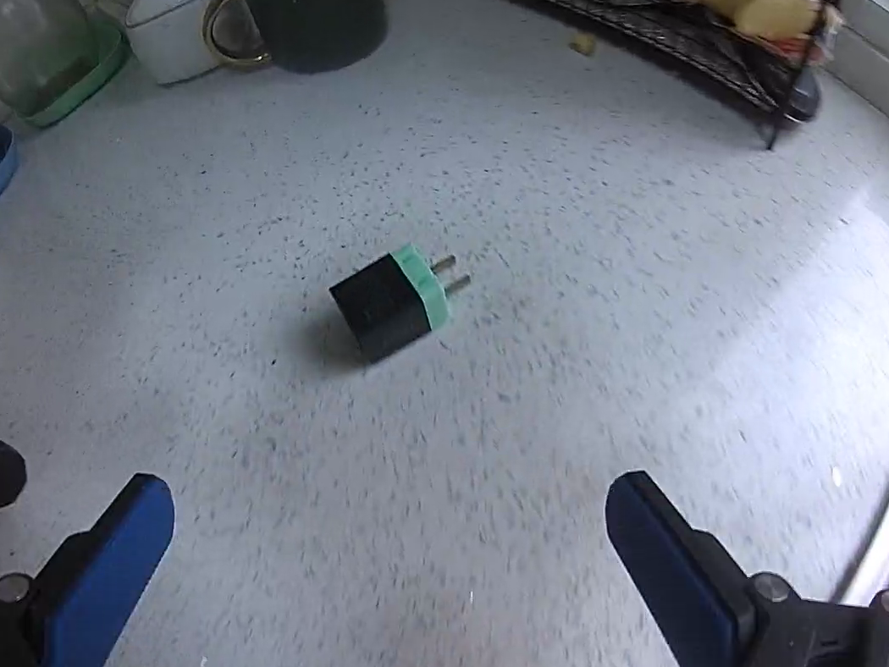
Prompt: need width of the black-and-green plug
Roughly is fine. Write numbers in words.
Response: Four centimetres

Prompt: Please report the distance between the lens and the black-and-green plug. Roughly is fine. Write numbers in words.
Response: Nineteen centimetres

